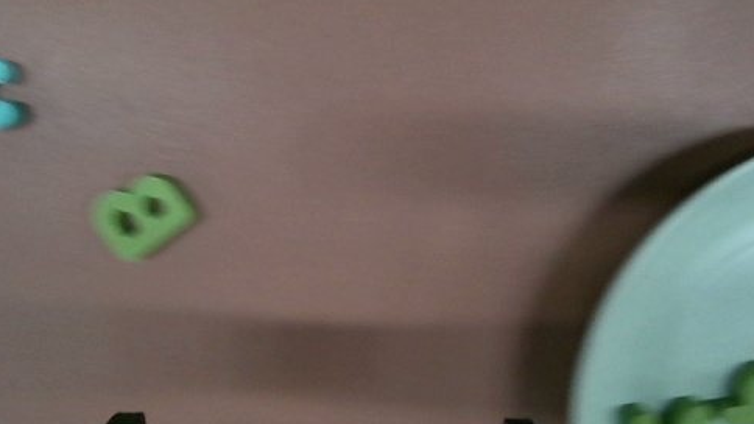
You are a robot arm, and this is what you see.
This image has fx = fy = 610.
What's the span of the loose green letter located at [142, 217] along its longest direction? Tell me briefly.
around 3.4 cm
With the gripper opened to 5 cm, will the loose green letter located at [142, 217] fit between the fingers? Answer yes or no.
yes
